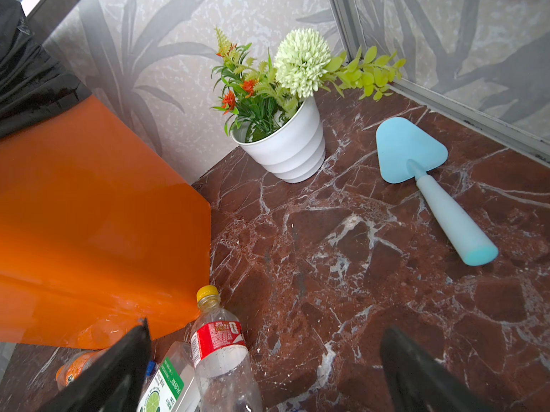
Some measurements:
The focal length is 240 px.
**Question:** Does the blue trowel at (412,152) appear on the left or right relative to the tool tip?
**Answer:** Easy: right.

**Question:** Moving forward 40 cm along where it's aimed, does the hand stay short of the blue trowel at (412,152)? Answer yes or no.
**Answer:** no

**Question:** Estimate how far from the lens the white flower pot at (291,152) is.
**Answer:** Estimated at 33.3 cm.

